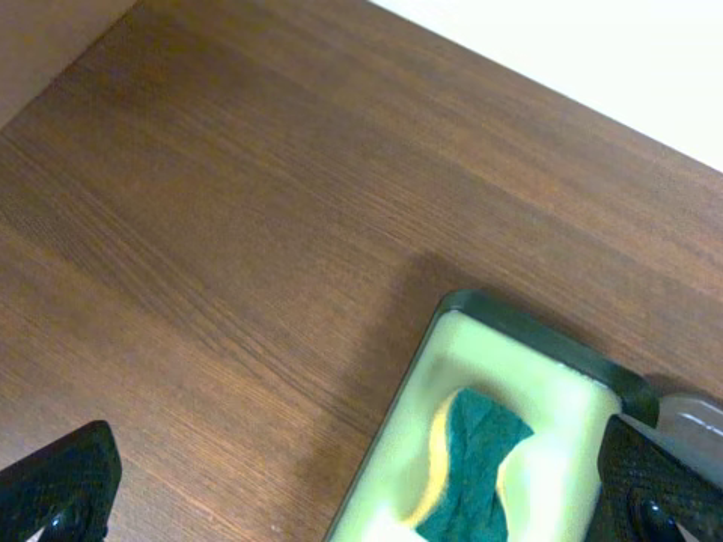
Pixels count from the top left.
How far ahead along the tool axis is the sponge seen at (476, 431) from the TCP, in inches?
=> 8.2 inches
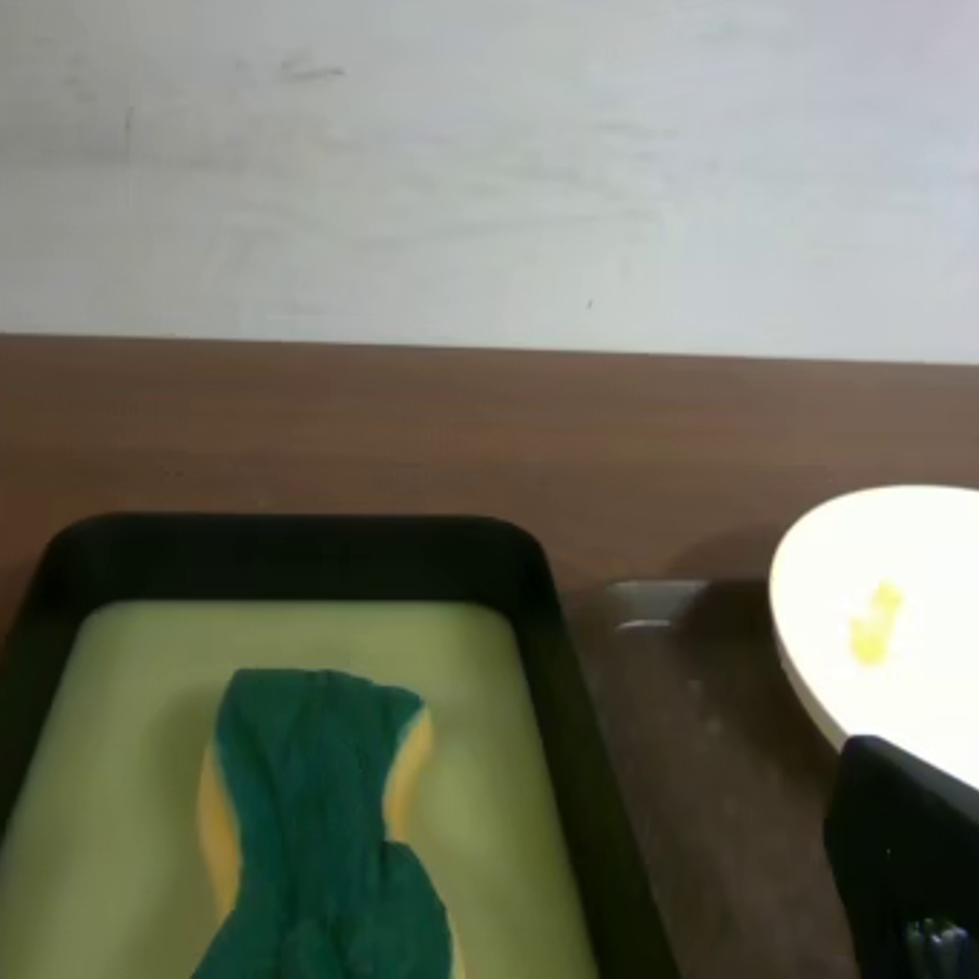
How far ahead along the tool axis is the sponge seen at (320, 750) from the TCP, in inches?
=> 5.6 inches
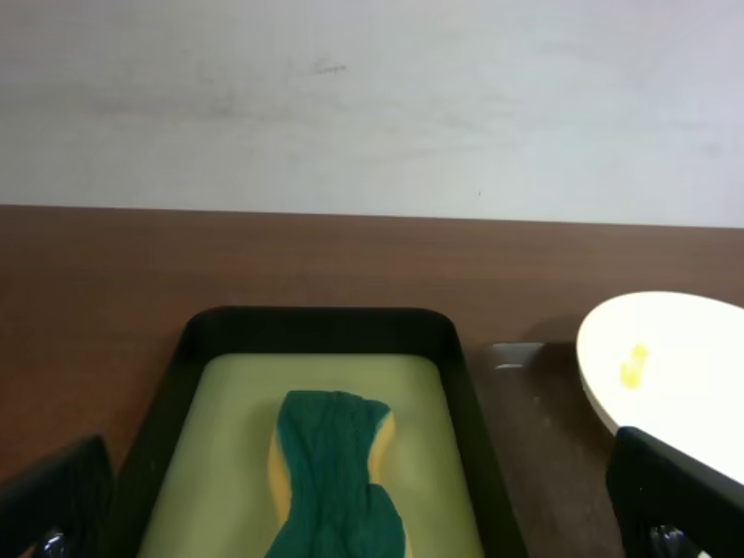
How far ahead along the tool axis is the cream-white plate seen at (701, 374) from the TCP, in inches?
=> 9.3 inches
